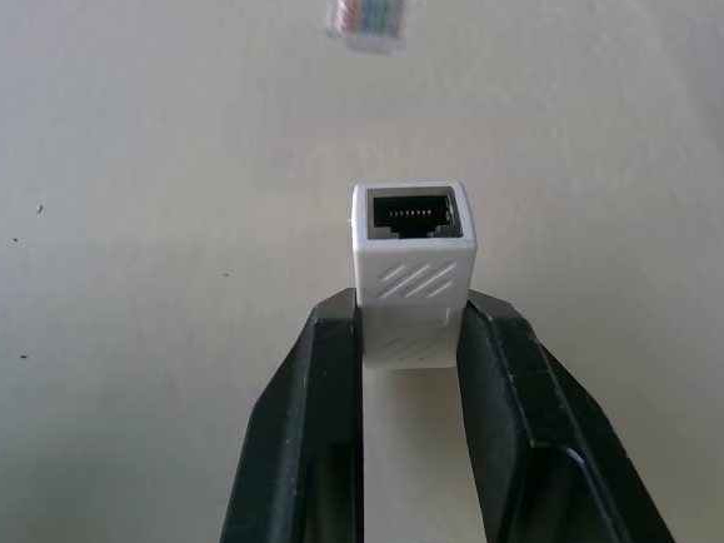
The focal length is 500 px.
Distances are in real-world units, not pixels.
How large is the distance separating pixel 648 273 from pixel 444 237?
66mm

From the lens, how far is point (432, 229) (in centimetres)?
8.6

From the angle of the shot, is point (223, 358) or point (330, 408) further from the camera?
point (223, 358)

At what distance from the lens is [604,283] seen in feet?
0.38

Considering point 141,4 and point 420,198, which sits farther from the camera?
point 141,4

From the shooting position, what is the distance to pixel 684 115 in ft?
0.46

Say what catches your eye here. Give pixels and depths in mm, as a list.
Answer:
- coupler (412,247): 82 mm

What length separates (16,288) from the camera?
118 millimetres

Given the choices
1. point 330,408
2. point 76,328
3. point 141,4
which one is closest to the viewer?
point 330,408

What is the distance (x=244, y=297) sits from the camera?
0.12 metres

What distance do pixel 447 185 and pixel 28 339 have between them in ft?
0.33

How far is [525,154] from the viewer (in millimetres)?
132

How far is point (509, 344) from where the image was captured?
76mm

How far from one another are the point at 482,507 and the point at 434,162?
0.279ft

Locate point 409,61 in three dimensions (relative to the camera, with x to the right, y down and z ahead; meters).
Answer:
(0.014, -0.061, 0.143)

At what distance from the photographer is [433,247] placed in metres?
0.08

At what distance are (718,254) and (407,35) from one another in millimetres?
104

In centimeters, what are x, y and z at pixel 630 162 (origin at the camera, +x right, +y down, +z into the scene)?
(7.3, -3.0, 13.2)
